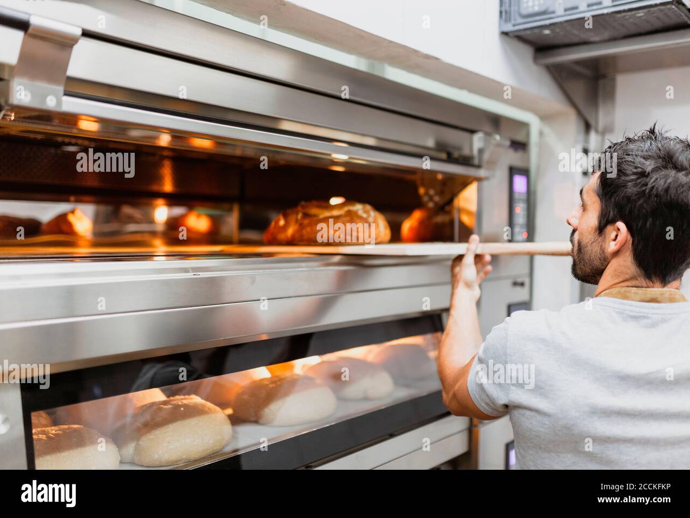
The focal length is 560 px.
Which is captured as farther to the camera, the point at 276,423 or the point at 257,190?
the point at 257,190

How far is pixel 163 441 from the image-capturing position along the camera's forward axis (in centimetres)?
96

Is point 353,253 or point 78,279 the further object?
point 353,253

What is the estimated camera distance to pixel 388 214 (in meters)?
1.76

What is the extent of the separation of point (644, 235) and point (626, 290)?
8cm

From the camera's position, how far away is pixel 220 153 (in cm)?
112

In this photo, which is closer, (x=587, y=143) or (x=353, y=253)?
(x=353, y=253)

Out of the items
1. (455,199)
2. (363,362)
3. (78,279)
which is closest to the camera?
(78,279)

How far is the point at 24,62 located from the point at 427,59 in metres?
0.84

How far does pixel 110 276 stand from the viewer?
823 millimetres

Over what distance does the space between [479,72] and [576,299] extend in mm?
931

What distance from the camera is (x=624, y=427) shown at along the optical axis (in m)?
0.77

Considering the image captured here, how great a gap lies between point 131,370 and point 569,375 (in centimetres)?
66

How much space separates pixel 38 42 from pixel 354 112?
0.63m

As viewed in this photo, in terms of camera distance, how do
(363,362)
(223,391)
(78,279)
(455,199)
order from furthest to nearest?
1. (455,199)
2. (363,362)
3. (223,391)
4. (78,279)

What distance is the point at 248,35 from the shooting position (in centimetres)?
100

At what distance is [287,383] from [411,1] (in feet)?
2.78

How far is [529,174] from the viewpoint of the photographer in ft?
5.96

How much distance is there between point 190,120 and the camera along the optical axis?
910 millimetres

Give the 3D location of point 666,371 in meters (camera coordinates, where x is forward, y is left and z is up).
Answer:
(0.76, -0.44, -0.15)

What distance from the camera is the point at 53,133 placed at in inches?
35.4

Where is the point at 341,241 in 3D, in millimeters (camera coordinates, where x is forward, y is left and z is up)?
(1349, 9, 43)

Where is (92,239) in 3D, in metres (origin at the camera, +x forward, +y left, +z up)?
(1.19, 0.54, 0.04)
